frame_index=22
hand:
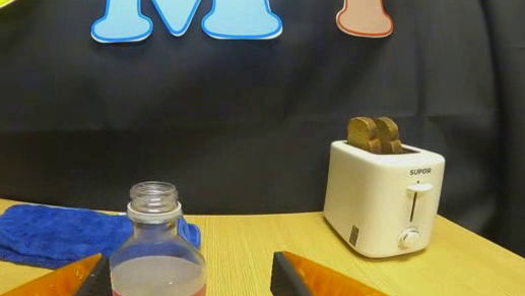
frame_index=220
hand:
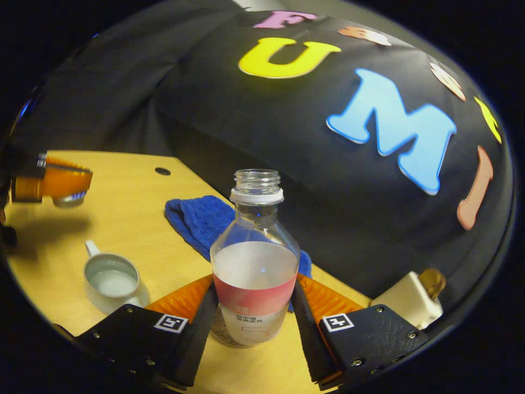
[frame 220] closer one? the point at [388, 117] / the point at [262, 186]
point at [262, 186]

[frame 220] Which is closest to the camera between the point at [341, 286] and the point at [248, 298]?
point at [248, 298]

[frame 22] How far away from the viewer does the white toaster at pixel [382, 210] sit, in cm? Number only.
41.1

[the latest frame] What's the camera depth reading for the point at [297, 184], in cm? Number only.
46.7

